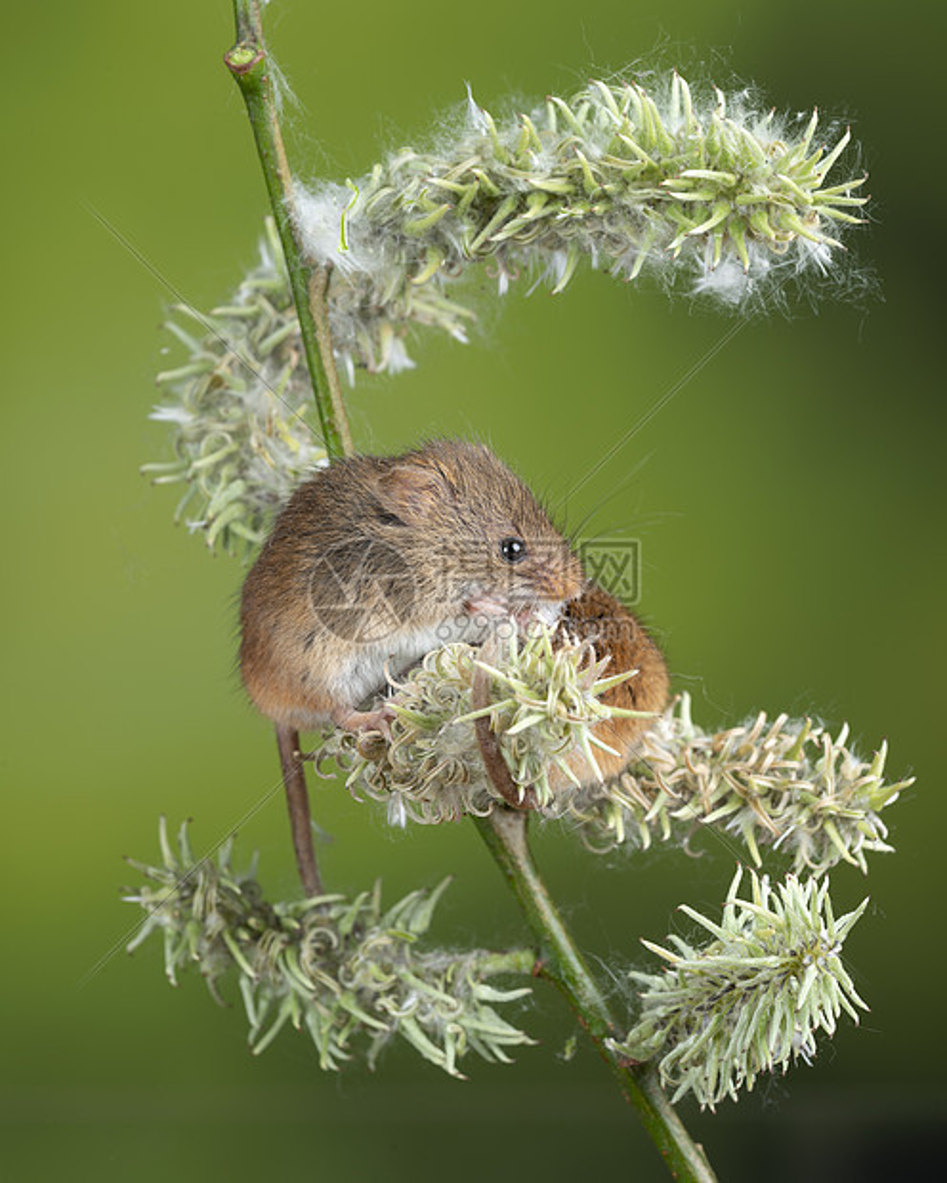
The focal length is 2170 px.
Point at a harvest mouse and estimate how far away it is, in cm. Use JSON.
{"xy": [394, 577], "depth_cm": 26.0}
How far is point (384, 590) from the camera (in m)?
0.260
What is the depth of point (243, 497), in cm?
26.8
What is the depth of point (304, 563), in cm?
25.7
